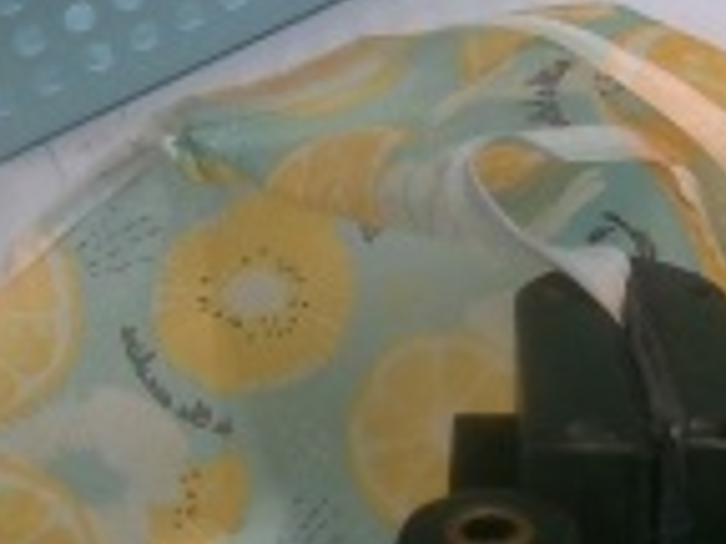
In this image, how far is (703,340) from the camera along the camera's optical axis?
0.091 meters

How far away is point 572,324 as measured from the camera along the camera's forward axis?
103 millimetres

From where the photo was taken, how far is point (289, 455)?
24.4 centimetres

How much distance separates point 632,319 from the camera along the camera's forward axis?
0.328 feet

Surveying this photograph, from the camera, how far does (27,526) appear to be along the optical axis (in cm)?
25.5

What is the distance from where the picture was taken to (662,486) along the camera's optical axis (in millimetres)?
78

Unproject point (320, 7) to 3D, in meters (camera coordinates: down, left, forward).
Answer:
(-0.086, 0.013, 0.363)

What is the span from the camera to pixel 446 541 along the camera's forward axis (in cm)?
7.0

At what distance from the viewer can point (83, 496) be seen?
252 millimetres

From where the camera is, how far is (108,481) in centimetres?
25.1

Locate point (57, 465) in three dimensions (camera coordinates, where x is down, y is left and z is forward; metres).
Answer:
(0.043, 0.066, 0.251)
